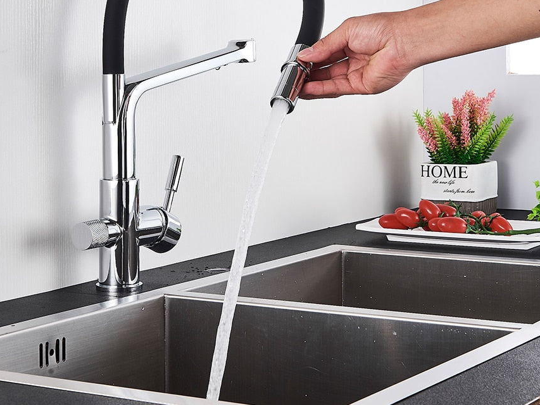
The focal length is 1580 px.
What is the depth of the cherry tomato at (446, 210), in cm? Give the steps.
Edge pixels: (439, 209), (456, 210)
Real size ≈ 2.7 cm
Apparent size = √((456 - 439)² + (210 - 209)²) = 17 px
Depth = focal length · real size / apparent size = 1580 · 2.7 / 17 = 250.9 cm
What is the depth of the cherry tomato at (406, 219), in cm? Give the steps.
Edge pixels: (393, 215), (419, 215)
Real size ≈ 3.9 cm
Apparent size = 419 - 393 = 26 px
Depth = focal length · real size / apparent size = 1580 · 3.9 / 26 = 237.0 cm
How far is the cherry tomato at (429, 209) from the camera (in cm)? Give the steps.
Edge pixels: (418, 210), (440, 210)
Real size ≈ 3.4 cm
Apparent size = 440 - 418 = 22 px
Depth = focal length · real size / apparent size = 1580 · 3.4 / 22 = 244.2 cm
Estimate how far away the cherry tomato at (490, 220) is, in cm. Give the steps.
Edge pixels: (480, 221), (504, 221)
Real size ≈ 3.6 cm
Apparent size = 504 - 480 = 24 px
Depth = focal length · real size / apparent size = 1580 · 3.6 / 24 = 237.0 cm
